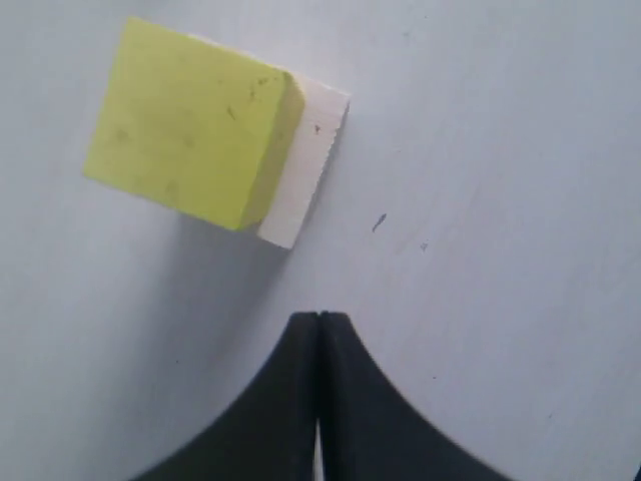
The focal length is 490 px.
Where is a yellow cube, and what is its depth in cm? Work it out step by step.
Location: (198, 120)
Endpoints: (167, 205), (221, 48)
Apparent span = √((221 - 167)² + (205 - 48)²) = 166 px
Real span ≈ 5.7 cm
Distance from the camera = focal length × real span / apparent span = 490 × 5.7 / 166 = 16.8 cm
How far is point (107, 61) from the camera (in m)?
0.30
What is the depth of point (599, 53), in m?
0.29
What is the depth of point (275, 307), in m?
0.32
